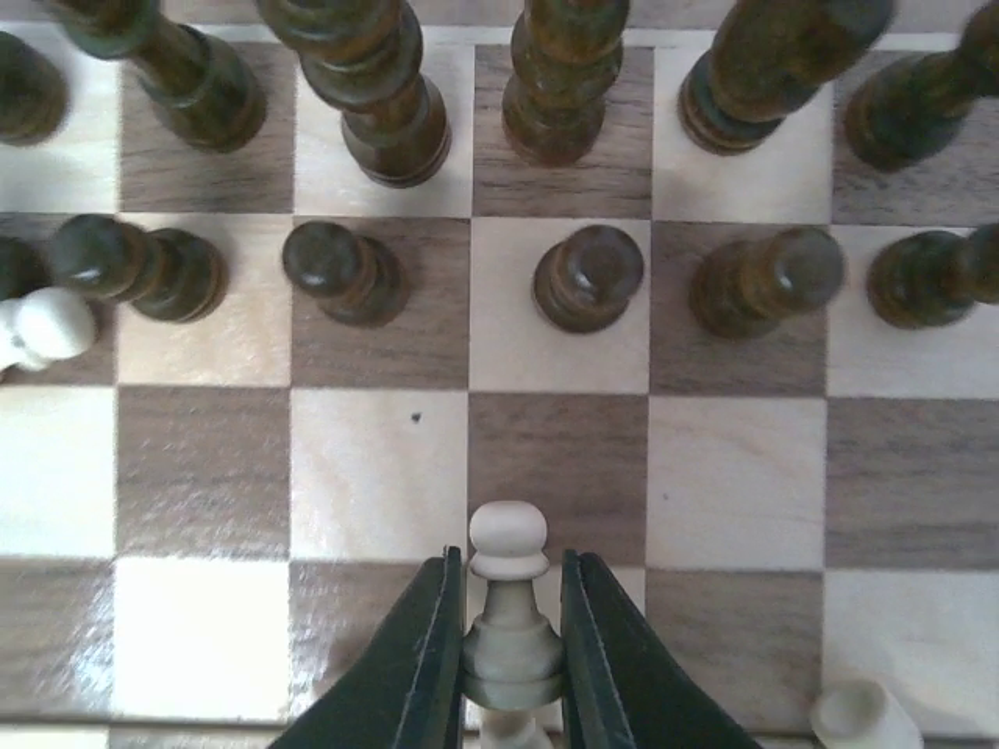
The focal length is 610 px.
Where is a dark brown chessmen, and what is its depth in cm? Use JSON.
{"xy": [359, 47], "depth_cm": 6.3}
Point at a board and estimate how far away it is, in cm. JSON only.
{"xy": [230, 484], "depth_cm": 10.5}
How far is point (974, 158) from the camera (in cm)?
10.3
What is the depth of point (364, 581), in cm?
10.5
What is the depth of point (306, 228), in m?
0.079
